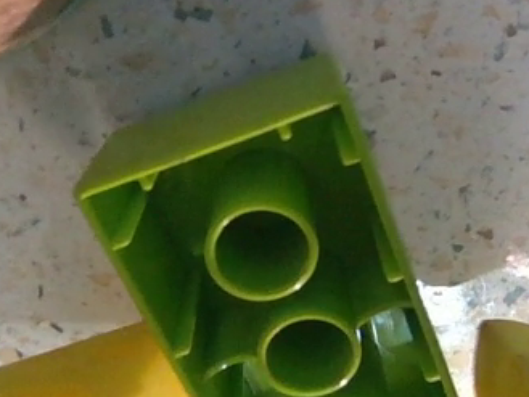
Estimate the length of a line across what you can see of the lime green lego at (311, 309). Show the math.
Physical span: about 3.1 cm
Edges: (172, 360), (410, 273)
Span in the image = sqrt((410 - 172)^2 + (360 - 273)^2) = 253 px
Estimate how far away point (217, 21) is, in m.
0.09
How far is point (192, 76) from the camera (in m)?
0.09
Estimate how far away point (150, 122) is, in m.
0.08
